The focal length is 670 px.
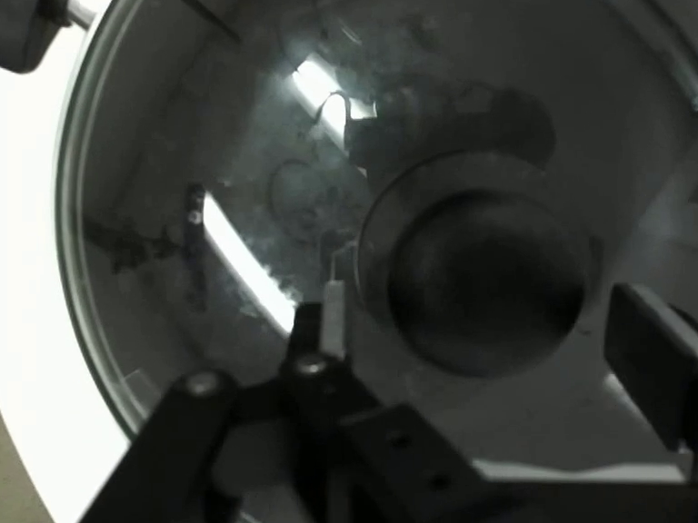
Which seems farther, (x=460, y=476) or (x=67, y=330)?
(x=67, y=330)

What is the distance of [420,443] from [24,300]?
0.966 ft

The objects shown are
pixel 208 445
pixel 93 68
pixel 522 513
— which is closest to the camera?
pixel 522 513

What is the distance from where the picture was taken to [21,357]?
0.343 meters

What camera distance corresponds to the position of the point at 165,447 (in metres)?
0.100

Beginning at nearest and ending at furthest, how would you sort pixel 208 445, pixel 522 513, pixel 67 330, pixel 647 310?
pixel 522 513, pixel 208 445, pixel 647 310, pixel 67 330

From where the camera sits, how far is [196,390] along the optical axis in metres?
0.112

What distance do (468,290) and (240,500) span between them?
6.6 centimetres

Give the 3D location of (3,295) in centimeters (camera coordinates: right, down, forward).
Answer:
(-17.2, 1.7, 33.5)

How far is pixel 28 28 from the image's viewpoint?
0.195m

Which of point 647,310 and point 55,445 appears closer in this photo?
point 647,310

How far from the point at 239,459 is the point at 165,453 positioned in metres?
0.017

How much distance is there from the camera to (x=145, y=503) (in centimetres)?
8.9

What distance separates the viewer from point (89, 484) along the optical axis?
35.7 cm

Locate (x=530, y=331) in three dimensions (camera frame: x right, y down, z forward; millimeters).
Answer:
(41, 16, 152)

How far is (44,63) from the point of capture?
0.993ft

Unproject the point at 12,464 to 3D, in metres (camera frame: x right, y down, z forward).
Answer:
(-0.607, 0.367, 1.223)

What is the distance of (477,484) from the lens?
0.087 m

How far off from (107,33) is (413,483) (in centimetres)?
15.8

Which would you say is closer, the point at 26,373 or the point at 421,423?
the point at 421,423

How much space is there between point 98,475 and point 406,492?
1.028 feet

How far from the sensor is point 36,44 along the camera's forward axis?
0.201 meters
